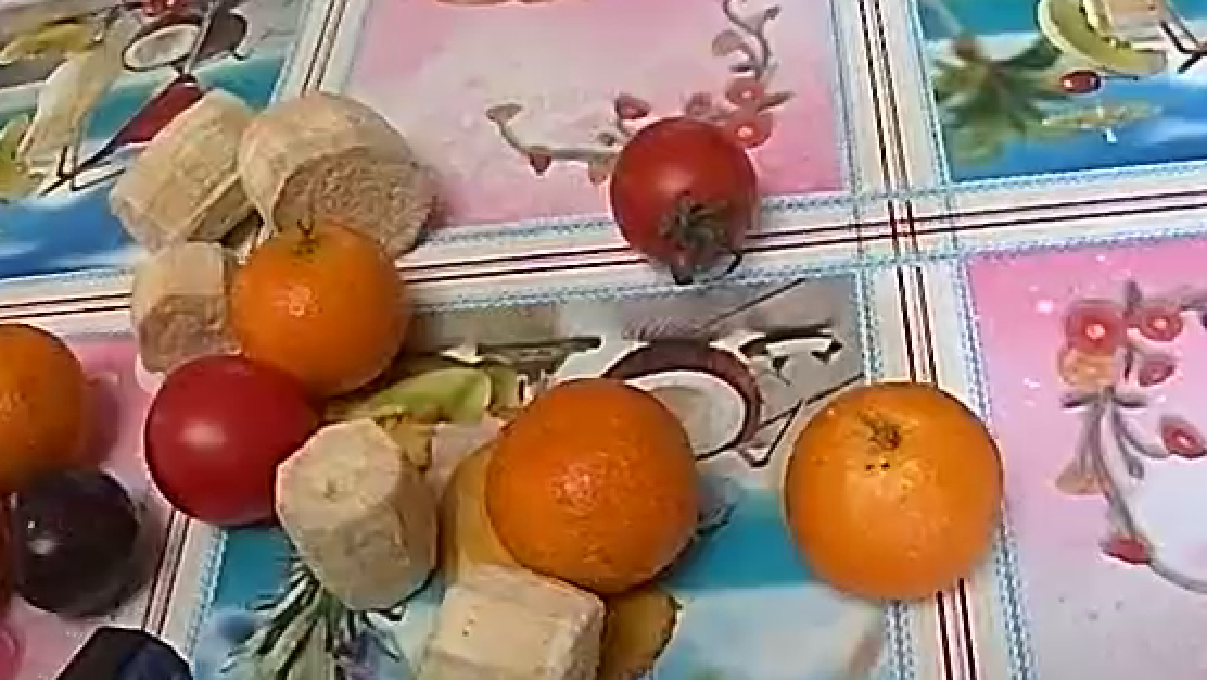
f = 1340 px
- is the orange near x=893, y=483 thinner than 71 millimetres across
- yes
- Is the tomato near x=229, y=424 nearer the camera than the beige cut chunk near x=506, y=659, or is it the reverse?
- the beige cut chunk
